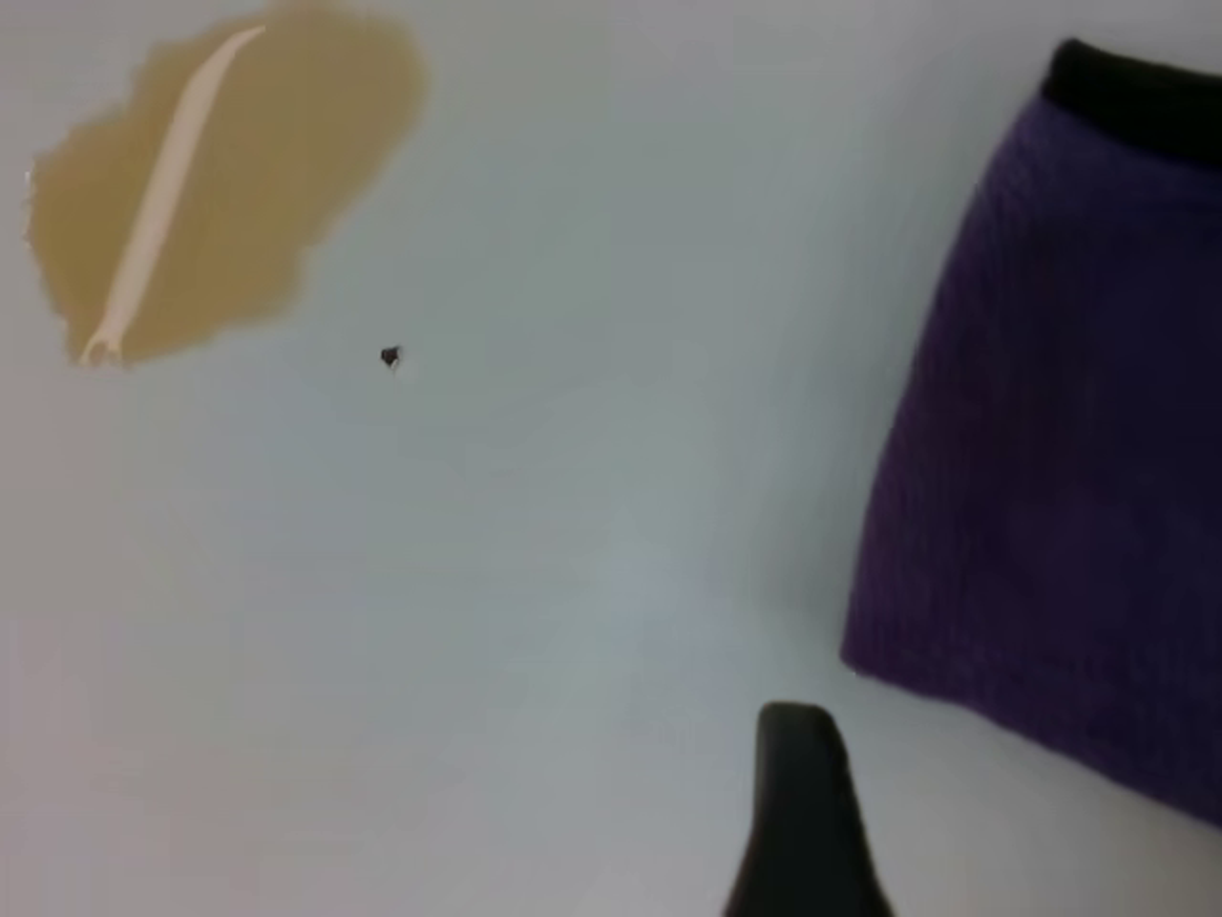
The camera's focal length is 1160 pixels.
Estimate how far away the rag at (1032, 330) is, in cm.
20.1
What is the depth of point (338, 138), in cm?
23.4
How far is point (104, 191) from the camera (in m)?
0.242
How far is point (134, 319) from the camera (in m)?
0.242
